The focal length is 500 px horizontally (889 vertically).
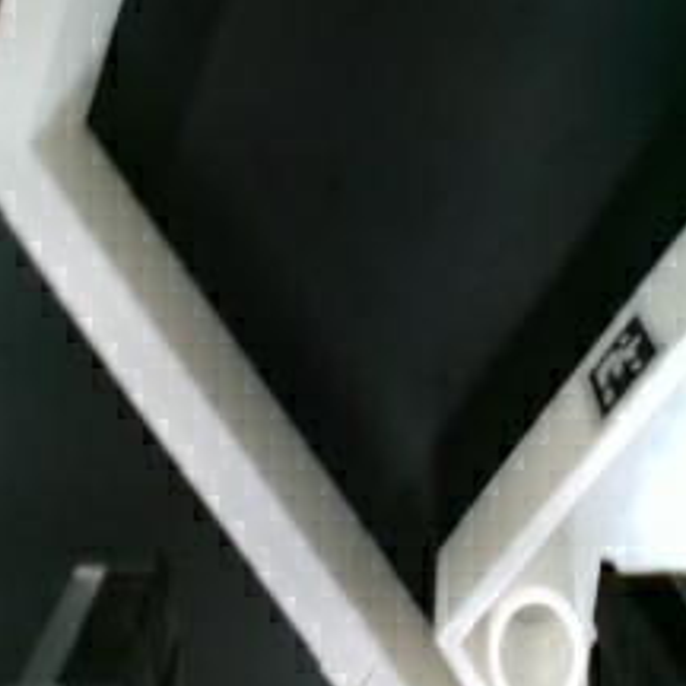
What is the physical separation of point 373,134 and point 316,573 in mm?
94

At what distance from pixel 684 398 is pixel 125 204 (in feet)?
0.697

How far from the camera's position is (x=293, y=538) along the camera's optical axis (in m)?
0.189

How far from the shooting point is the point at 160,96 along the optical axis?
0.195 metres

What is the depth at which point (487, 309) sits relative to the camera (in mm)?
186

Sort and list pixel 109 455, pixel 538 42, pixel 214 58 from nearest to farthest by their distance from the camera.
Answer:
pixel 538 42, pixel 214 58, pixel 109 455

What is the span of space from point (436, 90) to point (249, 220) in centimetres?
7.7

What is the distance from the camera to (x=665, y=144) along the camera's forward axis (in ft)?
0.535

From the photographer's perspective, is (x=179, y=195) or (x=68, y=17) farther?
(x=179, y=195)

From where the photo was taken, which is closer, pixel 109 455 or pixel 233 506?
pixel 233 506

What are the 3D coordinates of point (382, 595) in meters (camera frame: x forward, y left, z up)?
(0.205, -0.016, -0.058)

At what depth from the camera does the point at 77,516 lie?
0.247m

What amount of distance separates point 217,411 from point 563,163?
0.434 feet

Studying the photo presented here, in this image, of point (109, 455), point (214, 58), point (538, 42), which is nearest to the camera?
point (538, 42)

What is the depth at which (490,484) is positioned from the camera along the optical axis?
198 mm

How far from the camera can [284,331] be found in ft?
0.674

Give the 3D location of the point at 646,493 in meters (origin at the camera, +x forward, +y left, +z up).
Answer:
(0.185, -0.113, -0.031)

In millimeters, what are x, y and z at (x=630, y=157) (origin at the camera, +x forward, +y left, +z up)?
(166, -96, 35)

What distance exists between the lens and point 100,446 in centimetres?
23.6

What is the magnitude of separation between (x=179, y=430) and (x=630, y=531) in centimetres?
17.1

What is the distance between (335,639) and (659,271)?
0.450 ft

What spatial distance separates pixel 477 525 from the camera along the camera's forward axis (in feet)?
0.633
